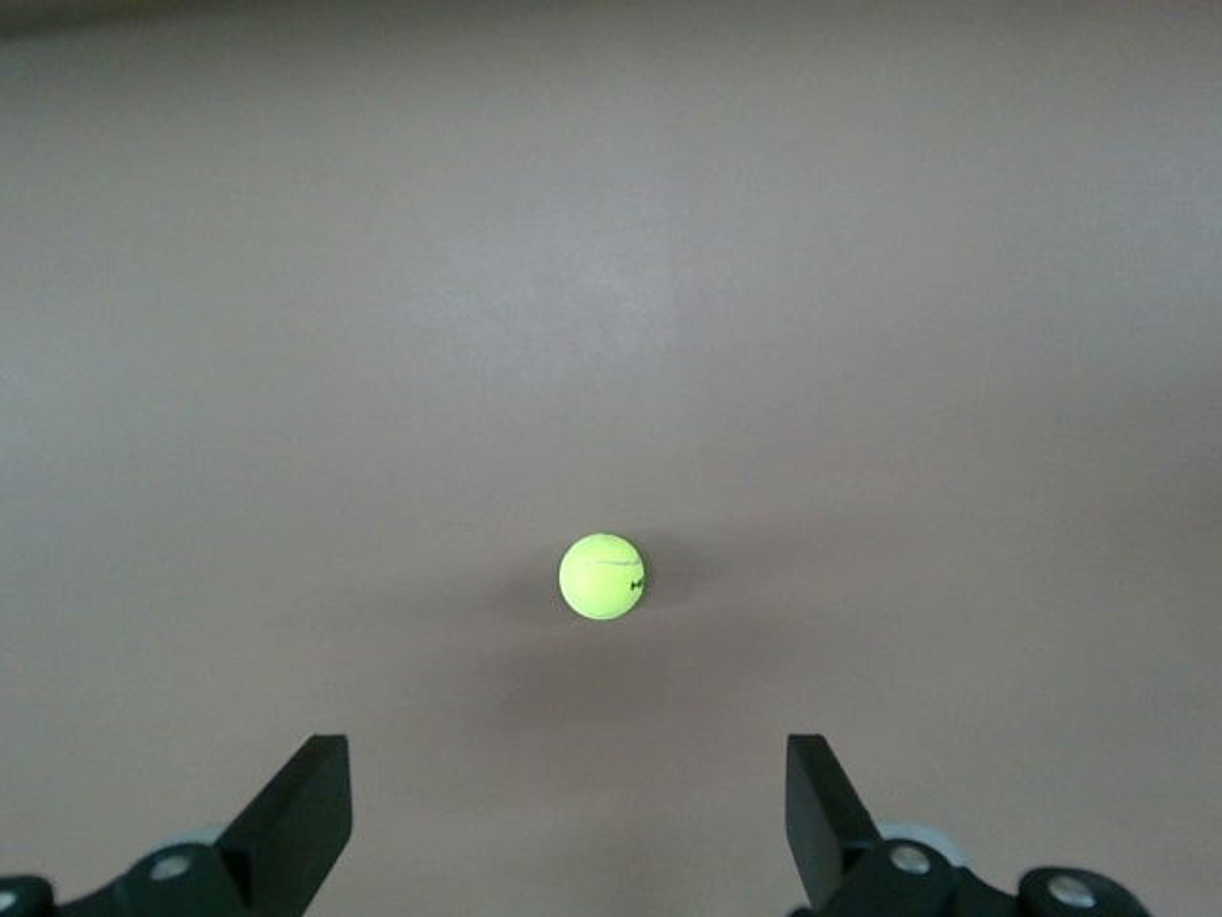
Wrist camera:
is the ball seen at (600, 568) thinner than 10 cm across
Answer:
yes
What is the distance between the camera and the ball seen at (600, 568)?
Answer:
553 mm
